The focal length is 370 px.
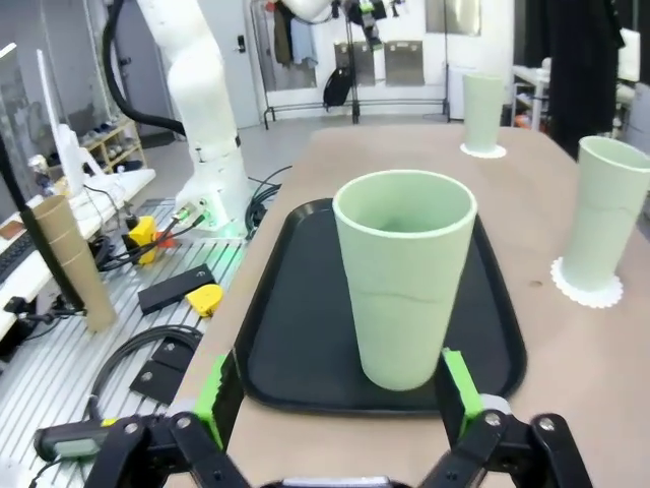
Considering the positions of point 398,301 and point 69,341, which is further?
point 69,341

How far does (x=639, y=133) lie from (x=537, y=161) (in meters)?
2.42

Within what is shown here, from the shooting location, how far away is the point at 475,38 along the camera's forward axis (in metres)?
3.21

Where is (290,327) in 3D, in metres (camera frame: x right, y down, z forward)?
(-0.039, 0.074, 0.356)

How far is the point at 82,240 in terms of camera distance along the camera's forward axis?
516 millimetres

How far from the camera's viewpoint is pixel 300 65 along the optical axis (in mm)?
3601

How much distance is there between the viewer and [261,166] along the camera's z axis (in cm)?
298.0

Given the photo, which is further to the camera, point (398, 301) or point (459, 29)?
point (459, 29)

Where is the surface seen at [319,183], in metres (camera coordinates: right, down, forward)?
(-0.018, -0.117, 0.621)

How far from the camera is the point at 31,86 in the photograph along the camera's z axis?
207.5cm

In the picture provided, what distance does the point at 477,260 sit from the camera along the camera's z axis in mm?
410

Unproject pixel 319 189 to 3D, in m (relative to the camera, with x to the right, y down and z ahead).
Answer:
(-0.018, -0.103, 0.602)

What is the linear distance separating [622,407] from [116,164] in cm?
354.3

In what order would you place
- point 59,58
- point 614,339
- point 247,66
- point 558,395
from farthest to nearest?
point 247,66 > point 59,58 > point 614,339 > point 558,395

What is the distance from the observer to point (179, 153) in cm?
361.5

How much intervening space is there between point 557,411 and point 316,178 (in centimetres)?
51.8

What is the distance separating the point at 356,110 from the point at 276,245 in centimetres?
356.8

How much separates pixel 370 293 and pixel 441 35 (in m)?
3.93

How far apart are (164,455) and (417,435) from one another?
0.21 meters

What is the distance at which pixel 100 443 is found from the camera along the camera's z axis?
0.35 metres

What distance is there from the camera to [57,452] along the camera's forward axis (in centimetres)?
33.2

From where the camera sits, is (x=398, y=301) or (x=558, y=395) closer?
(x=398, y=301)

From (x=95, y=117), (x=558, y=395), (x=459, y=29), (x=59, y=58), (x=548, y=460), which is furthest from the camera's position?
(x=459, y=29)
